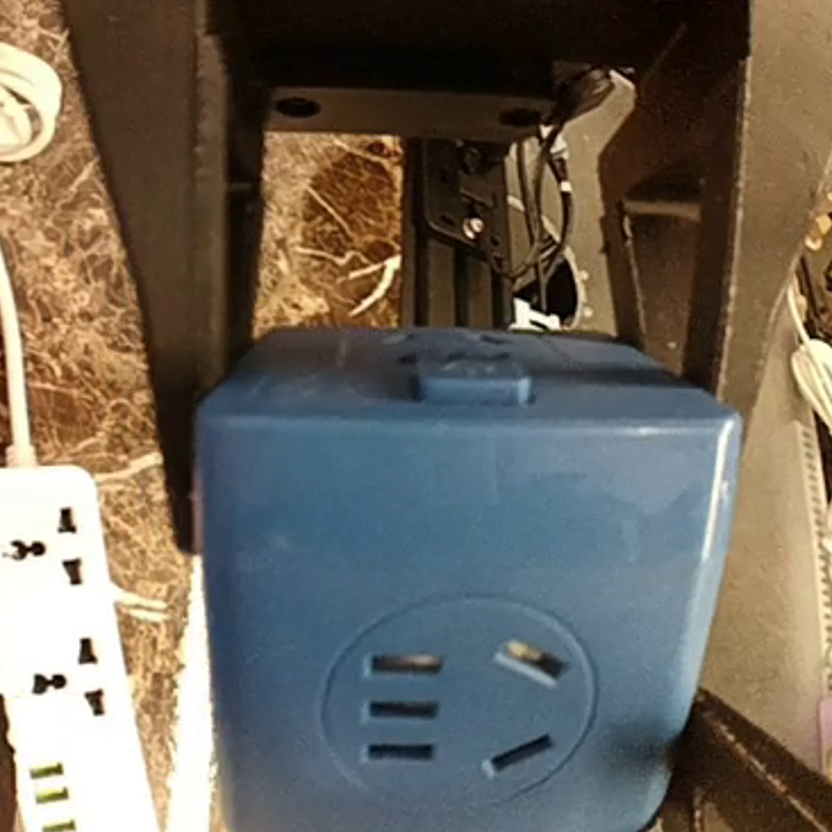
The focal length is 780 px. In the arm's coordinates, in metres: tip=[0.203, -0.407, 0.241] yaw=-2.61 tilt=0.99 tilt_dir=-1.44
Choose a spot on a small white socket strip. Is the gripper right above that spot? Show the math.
Small white socket strip: pixel (35, 521)
Going straight down, the gripper lands at: (345, 750)
Gap right in the picture ≈ -0.014 m
Gap up in the picture ≈ 0.069 m
Picture right, in the arm's axes = (cos(yaw), sin(yaw)) = (cos(-2.61), sin(-2.61)) = (-0.862, -0.507)
Picture up, in the arm's axes = (-sin(yaw), cos(yaw)) = (0.507, -0.862)
Move = gap right × picture right + gap up × picture up = -0.014 × (-0.862, -0.507) + 0.069 × (0.507, -0.862) = (0.047, -0.052) m
Goal = tip + move = (0.203, -0.407) + (0.047, -0.052) = (0.250, -0.459) m
Length of the move = √(0.047² + (-0.052)²) = 0.070 m
Lined up (within 0.02 m)? 0.070 ≥ 0.02, so no
